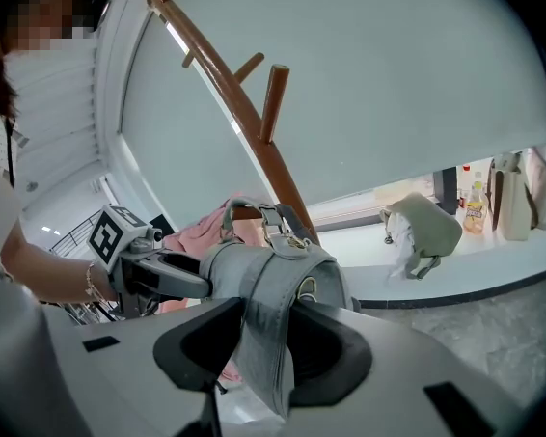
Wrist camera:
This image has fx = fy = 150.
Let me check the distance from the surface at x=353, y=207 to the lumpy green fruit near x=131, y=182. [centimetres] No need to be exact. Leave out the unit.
not in frame
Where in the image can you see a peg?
x=274, y=102
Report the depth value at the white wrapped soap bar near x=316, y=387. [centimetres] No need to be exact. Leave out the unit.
can't see any white wrapped soap bar
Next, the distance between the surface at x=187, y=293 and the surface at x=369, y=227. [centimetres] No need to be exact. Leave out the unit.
84
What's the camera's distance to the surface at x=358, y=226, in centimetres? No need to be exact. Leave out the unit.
77
